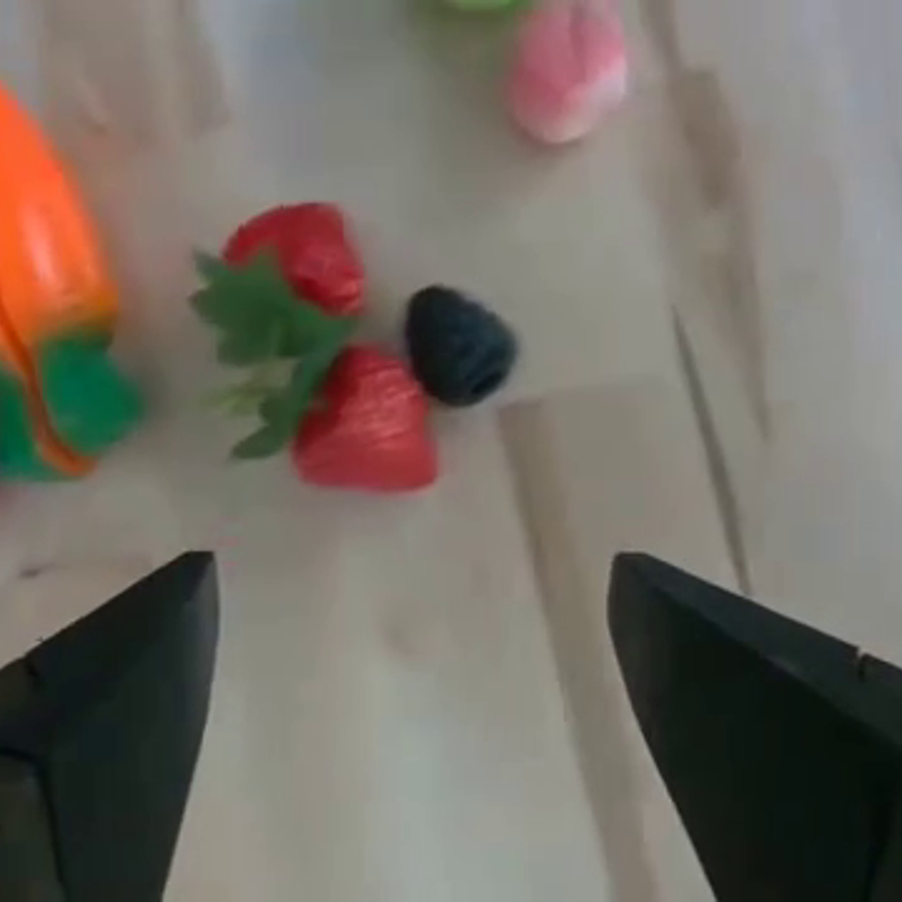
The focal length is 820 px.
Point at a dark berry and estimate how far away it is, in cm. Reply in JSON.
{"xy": [457, 344], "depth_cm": 17.8}
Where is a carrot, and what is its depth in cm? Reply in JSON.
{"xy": [16, 251], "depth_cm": 16.9}
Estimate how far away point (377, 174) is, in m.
0.204
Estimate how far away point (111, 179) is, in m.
0.212
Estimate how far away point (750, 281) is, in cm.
19.4
